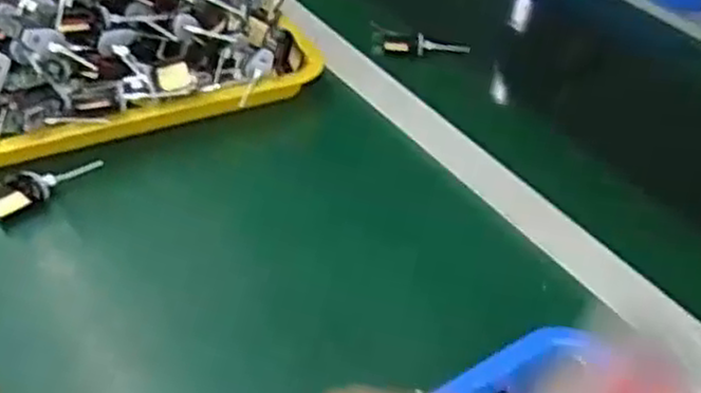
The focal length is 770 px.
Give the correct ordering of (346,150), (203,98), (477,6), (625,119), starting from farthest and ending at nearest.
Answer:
(477,6), (625,119), (203,98), (346,150)

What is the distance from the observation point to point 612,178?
96.6cm

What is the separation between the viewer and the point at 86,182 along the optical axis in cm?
62.8

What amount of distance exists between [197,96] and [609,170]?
561mm

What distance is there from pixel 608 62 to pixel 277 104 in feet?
1.653

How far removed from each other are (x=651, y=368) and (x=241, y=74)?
1.734 feet

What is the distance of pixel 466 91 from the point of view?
106.9cm

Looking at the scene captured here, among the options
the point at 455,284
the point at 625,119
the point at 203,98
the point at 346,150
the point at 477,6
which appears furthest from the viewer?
the point at 477,6

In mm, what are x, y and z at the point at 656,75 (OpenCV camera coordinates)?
(379, -150, 956)

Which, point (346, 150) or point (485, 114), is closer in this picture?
point (346, 150)

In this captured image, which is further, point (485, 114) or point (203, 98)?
point (485, 114)

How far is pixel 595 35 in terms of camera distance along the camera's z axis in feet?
3.339

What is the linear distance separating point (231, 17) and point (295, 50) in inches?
2.80

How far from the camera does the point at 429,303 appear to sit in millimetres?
553

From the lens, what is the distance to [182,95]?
672 mm

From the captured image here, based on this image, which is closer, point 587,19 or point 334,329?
point 334,329

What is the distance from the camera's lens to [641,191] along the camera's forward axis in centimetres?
94.0

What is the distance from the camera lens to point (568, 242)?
0.623 metres

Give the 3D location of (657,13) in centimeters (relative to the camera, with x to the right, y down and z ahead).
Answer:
(38.5, -23.0, 96.9)

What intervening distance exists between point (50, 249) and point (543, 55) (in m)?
0.723

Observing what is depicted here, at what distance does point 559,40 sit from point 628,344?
84.9 cm

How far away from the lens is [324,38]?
0.760 meters

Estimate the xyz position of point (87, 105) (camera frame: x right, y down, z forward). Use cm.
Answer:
(-22.3, -7.8, 66.0)
